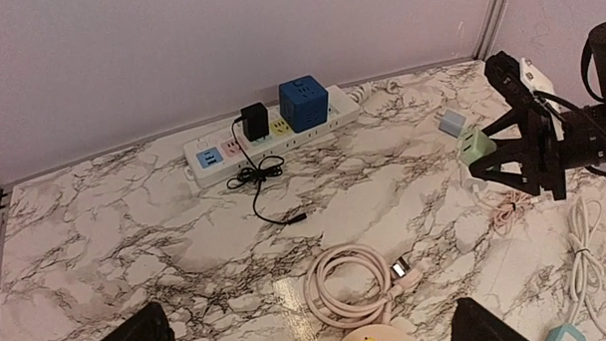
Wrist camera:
Q1. Annotating this image, I draw a line starting at the gripper and ending at the long white power strip at (215, 158). Does it head left or right?
A1. left

Q2. If the picture were mirrored top-to-bottom, would the blue cube at (302, 97) then sit nearer the top edge than the long white power strip at (215, 158)?
A2. no

